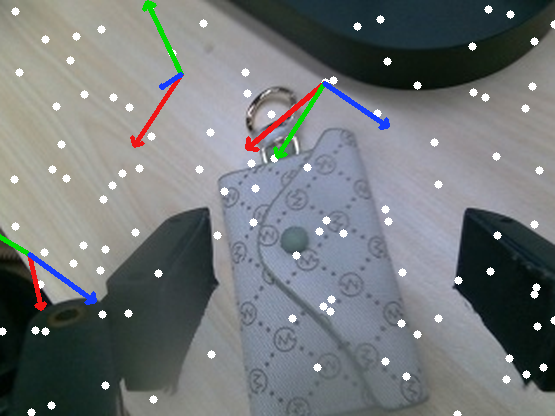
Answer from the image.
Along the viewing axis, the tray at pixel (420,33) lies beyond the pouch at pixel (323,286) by 0.046 m.
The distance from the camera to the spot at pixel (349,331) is 0.127 m.
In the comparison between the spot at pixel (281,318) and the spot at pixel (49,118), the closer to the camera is the spot at pixel (281,318).
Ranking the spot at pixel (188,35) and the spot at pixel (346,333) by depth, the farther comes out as the spot at pixel (188,35).
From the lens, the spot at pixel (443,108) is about 0.172 m away.
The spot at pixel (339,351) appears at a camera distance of 0.132 m.
